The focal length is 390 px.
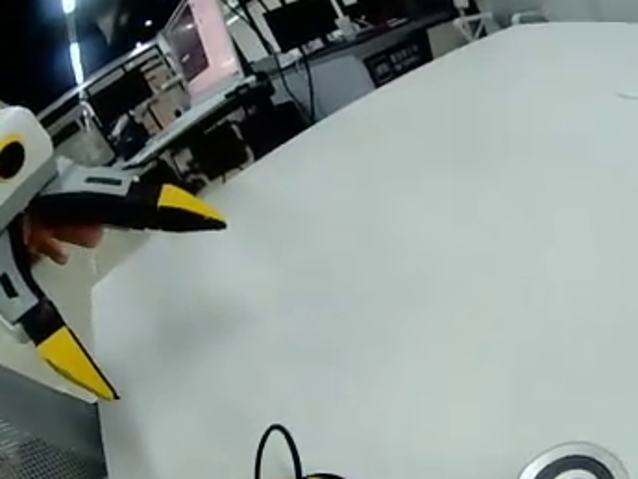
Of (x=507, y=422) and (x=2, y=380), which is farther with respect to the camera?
(x=2, y=380)

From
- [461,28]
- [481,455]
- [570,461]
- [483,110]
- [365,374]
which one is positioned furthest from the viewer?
[461,28]

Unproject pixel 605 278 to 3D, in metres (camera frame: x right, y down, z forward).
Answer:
(0.146, 0.013, 0.159)

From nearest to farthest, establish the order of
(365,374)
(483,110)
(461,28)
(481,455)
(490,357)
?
(481,455)
(490,357)
(365,374)
(483,110)
(461,28)

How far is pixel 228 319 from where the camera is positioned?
0.274m

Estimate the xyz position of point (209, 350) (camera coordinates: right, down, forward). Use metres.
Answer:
(-0.074, 0.075, 0.251)

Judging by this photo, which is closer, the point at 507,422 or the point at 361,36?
the point at 507,422

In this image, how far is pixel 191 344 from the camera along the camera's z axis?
0.268 m

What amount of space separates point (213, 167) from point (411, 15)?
2412 millimetres

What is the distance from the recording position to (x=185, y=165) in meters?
3.966

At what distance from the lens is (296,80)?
241.6 cm

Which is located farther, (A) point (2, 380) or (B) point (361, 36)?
(B) point (361, 36)

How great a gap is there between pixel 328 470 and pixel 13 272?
0.201 meters

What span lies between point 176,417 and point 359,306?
131 millimetres

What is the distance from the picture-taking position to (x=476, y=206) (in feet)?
0.849

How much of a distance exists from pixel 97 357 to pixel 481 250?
34.4cm

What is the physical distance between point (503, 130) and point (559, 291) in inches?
8.84

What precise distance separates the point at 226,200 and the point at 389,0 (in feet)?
8.322

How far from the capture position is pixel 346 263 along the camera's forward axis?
267mm

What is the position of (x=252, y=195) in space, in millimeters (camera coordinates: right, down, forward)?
(-81, -56, 479)

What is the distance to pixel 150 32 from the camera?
16.081 feet

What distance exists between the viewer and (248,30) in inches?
192.10

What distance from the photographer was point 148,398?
23.6 centimetres
